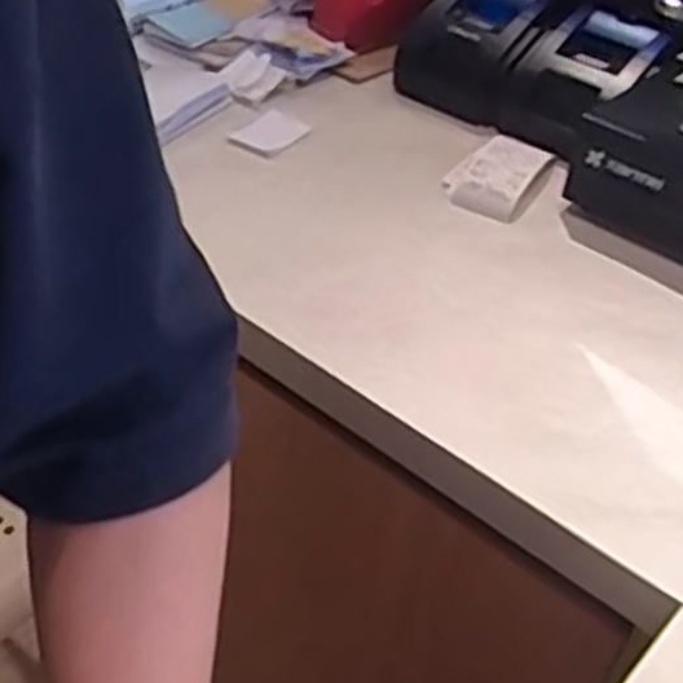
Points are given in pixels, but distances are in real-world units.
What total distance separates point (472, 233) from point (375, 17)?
16.25 inches

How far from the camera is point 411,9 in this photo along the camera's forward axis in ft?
3.481

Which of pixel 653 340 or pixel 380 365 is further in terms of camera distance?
pixel 653 340

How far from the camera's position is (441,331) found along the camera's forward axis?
28.04 inches

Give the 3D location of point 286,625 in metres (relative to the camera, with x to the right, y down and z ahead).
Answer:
(-0.047, 0.242, 0.769)

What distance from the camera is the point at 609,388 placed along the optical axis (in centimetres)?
67.1

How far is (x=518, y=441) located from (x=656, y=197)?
1.033ft

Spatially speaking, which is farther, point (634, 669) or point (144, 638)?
point (634, 669)

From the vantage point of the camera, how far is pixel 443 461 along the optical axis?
0.620 metres

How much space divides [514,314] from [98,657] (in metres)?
0.477

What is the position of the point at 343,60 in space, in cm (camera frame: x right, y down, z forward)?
(0.1, -31.6, 104.5)

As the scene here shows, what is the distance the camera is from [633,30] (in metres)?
0.930

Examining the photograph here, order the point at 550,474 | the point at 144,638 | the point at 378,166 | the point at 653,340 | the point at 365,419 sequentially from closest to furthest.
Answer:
the point at 144,638 < the point at 550,474 < the point at 365,419 < the point at 653,340 < the point at 378,166

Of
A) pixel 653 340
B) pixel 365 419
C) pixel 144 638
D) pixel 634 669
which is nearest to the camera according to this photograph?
pixel 144 638

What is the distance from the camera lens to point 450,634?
0.679 meters

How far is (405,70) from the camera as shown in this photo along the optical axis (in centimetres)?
105.9

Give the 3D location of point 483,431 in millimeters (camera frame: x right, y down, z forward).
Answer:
(94, 60, 616)

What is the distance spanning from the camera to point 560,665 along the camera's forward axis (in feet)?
2.042

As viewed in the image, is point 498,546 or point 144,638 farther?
point 498,546

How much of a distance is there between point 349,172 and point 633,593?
1.668 ft

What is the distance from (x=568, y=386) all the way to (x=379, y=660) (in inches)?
10.47

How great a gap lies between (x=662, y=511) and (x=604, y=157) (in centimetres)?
35.4

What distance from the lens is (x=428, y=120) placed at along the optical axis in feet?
3.277
